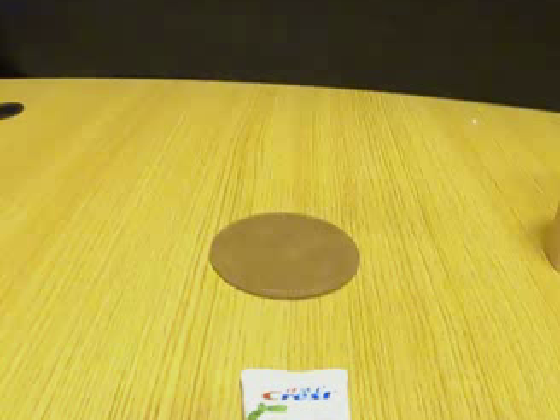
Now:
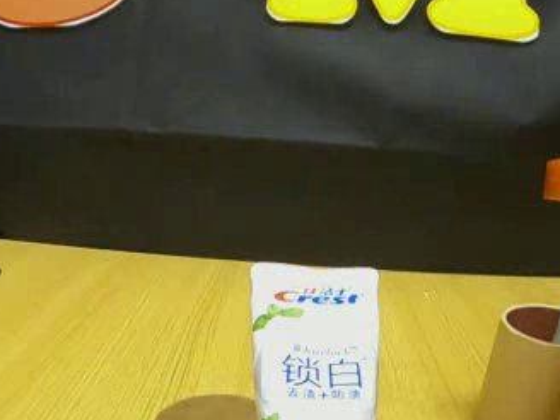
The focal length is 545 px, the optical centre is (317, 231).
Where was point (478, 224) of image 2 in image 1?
[526, 63]
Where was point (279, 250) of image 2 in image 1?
[326, 73]
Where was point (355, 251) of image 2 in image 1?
[409, 76]
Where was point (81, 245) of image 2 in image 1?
[108, 81]
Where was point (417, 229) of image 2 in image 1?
[463, 63]
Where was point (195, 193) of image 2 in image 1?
[232, 21]
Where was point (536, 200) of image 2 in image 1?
out of view
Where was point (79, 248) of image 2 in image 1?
[106, 85]
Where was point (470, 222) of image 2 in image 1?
[517, 60]
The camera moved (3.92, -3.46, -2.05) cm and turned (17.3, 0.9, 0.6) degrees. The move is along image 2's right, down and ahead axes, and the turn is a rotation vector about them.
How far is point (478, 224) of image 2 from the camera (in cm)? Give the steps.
Match in image 1: (526, 63)
Lens distortion: too large to triangulate
Estimated depth ≈ 67.5 cm
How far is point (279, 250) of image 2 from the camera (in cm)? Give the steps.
Match in image 1: (326, 73)
Lens distortion: too large to triangulate
Estimated depth ≈ 67.4 cm
